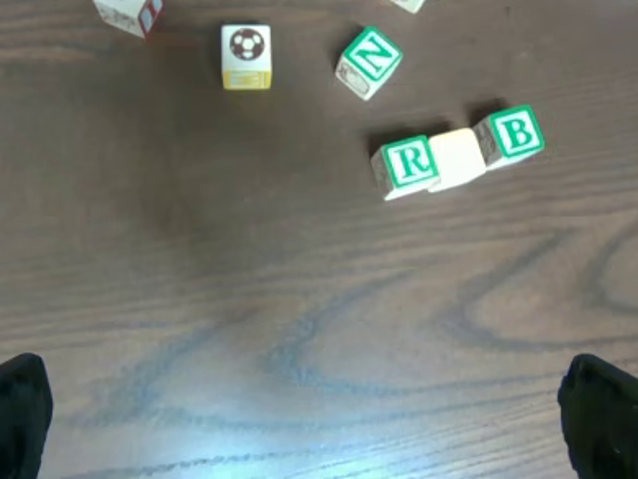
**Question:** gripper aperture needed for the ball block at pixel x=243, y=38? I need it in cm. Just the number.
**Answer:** 3.0

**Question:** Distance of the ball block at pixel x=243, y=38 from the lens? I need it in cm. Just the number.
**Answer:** 32.5

